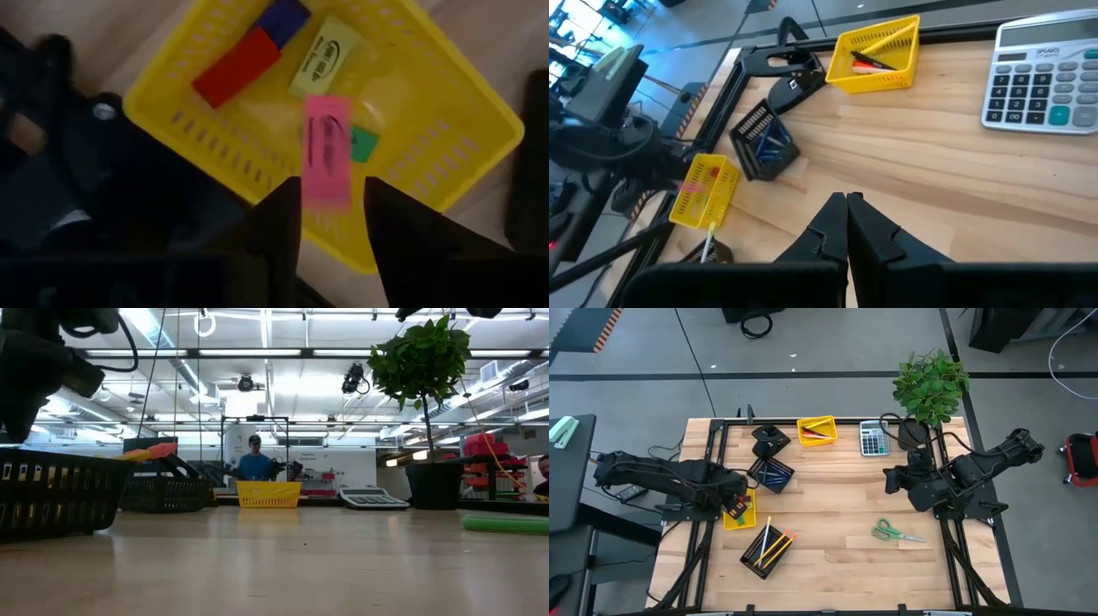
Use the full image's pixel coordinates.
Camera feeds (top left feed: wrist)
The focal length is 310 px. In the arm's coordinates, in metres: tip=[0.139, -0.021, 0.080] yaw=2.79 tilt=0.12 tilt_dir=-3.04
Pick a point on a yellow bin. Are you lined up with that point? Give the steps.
Yellow bin: at (450, 158)
Spot straight below the gripper: (324, 164)
Offset right in the image ≈ 0.078 m
Offset up in the image ≈ -0.013 m
Image right, in the arm's axes = (cos(yaw), sin(yaw)) = (cos(2.79), sin(2.79)) = (-0.939, 0.344)
Image up, in the arm's axes = (-sin(yaw), cos(yaw)) = (-0.344, -0.939)
Move = offset right × image right + offset up × image up = 0.078 × (-0.939, 0.344) + (-0.013) × (-0.344, -0.939) = (-0.069, 0.039) m
Target = tip + move = (0.139, -0.021) + (-0.069, 0.039) = (0.070, 0.018) m
Length of the move = √((-0.069)² + 0.039²) = 0.079 m
Lined up (within 0.02 m)? 0.079 ≥ 0.02, so no
